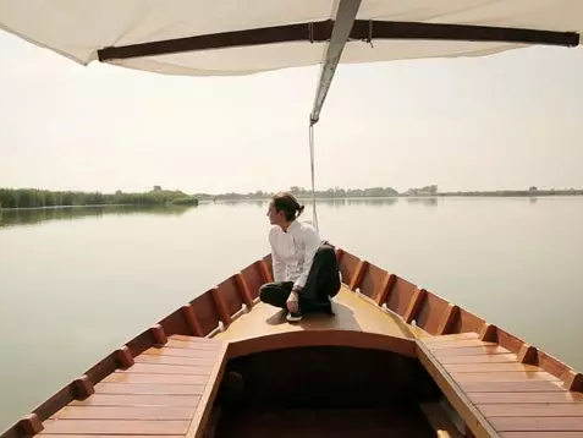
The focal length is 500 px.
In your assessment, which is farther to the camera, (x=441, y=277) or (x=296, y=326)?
(x=441, y=277)

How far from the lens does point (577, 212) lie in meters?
64.3

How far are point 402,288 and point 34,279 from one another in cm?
1334

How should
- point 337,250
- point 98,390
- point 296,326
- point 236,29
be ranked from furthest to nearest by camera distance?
point 337,250, point 296,326, point 236,29, point 98,390

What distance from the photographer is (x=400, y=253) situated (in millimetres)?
19278

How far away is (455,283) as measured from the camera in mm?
13130

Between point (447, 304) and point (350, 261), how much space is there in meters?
2.57

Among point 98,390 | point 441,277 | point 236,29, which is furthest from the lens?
point 441,277

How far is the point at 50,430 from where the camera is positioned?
1925mm

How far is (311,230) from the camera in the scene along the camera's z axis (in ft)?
12.3

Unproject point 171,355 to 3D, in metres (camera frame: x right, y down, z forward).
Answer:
(-0.69, 0.78, 2.84)

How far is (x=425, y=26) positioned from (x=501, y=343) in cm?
192

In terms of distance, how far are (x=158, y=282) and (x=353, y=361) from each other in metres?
11.7

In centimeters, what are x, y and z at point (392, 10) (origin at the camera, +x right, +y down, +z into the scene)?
(53, -108, 259)

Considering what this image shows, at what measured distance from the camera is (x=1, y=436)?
1.73 m

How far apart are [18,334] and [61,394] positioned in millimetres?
8011

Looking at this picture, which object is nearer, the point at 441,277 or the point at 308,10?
the point at 308,10

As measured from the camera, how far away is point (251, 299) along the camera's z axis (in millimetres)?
4971

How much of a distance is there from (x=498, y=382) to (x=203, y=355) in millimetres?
1547

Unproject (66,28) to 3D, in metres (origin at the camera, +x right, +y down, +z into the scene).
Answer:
(-1.04, -0.88, 2.28)

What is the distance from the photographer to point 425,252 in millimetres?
19542

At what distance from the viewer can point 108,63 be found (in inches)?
116

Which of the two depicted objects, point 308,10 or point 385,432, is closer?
point 308,10
